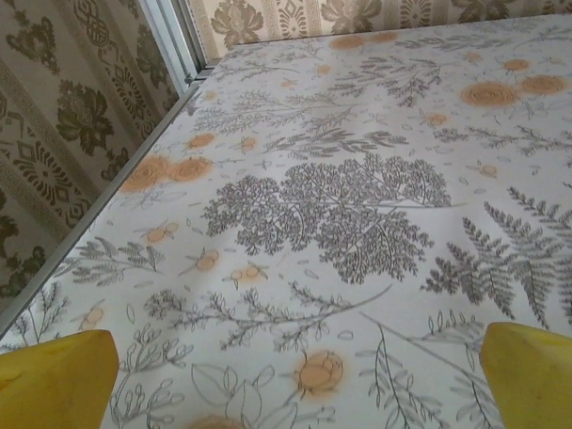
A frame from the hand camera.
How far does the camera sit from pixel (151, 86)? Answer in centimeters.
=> 45cm or so.
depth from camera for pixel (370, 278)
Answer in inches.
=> I'd estimate 7in.
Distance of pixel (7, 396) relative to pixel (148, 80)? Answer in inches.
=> ~17in
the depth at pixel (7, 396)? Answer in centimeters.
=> It's 6cm away.
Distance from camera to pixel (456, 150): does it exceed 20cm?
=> Yes.
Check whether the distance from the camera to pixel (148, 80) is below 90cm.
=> Yes.
